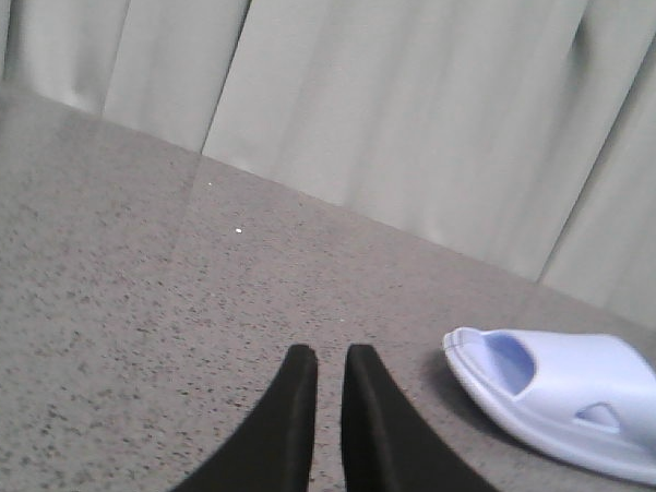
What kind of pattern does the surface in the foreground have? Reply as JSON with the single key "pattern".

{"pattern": "speckled"}

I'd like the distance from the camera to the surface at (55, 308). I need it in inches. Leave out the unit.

10.8

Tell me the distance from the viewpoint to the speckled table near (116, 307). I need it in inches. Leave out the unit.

11.6

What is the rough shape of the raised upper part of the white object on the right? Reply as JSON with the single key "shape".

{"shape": "cylindrical"}

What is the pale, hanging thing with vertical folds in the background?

A curtain

